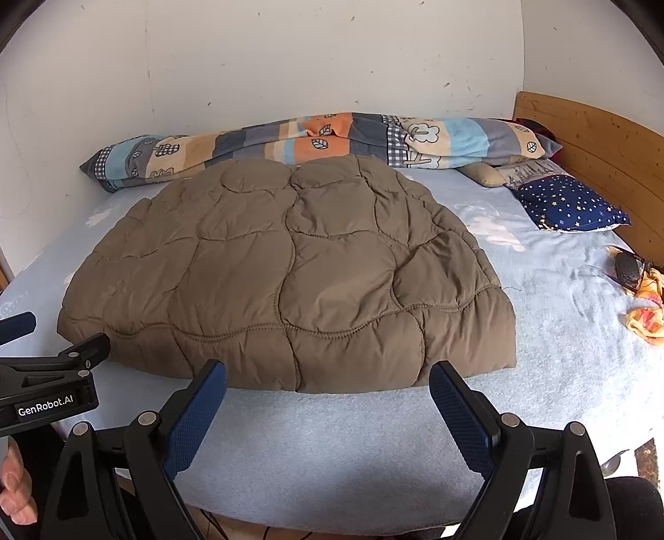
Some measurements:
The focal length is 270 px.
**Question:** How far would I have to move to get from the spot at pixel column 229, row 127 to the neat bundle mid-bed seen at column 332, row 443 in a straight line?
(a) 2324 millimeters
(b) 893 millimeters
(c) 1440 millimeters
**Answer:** c

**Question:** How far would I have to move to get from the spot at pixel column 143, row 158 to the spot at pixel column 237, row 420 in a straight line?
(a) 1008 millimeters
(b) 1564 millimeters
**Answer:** a

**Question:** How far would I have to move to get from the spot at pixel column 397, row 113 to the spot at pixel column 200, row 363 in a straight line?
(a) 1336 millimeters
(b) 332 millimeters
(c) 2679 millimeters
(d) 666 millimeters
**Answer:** a

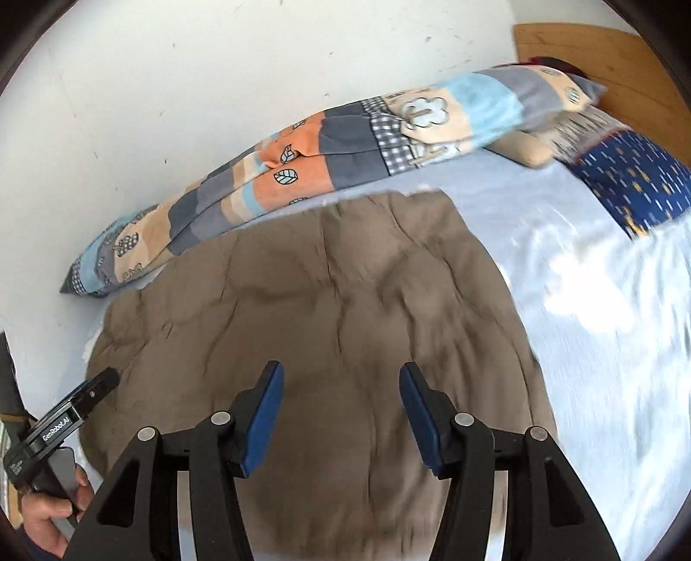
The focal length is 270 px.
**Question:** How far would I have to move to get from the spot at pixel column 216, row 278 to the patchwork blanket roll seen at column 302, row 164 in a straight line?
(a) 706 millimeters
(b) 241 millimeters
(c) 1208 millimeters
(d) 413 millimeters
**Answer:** d

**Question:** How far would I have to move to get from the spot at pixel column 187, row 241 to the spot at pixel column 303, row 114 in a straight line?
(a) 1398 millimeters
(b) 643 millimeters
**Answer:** b

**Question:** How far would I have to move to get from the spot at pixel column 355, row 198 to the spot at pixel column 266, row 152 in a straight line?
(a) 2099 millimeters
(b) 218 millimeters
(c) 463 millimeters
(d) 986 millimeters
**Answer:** c

